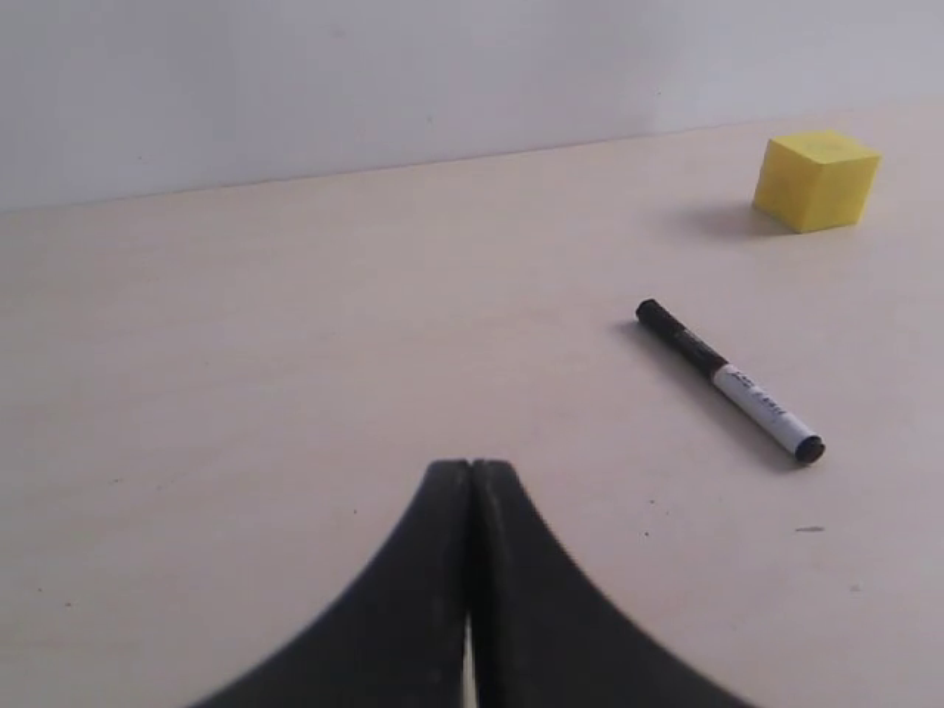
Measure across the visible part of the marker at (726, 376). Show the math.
Actual span ≈ 14.4 cm
Edge pixels: (642, 302), (818, 457)
Span in pixels = √((818 - 642)² + (457 - 302)²) = 235 px
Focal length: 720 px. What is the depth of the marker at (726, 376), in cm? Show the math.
Depth = focal length × actual span / span in pixels = 720 × 14.4 / 235 = 44.1 cm
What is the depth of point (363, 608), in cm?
7.5
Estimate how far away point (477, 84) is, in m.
0.66
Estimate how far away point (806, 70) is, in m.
0.77
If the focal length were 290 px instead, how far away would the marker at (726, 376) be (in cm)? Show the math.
Depth = focal length × actual span / span in pixels = 290 × 14.4 / 235 = 17.8 cm
